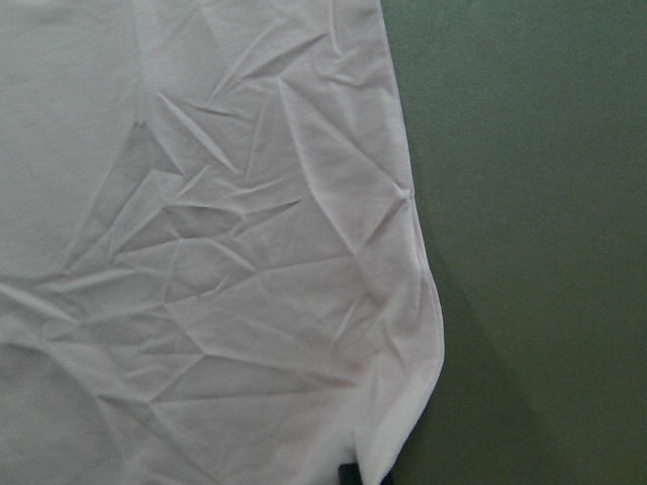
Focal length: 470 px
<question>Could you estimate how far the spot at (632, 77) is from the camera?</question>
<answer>18.7 centimetres</answer>
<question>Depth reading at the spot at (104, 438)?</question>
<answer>19.4 centimetres</answer>
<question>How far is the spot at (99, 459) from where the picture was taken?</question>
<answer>19.3 centimetres</answer>
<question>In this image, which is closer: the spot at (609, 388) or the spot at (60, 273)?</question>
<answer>the spot at (609, 388)</answer>
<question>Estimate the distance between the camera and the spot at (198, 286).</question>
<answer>19.6 centimetres</answer>
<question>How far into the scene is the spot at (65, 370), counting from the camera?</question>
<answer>19.8 centimetres</answer>
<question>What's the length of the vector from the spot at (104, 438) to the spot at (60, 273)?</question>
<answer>7.2 centimetres</answer>
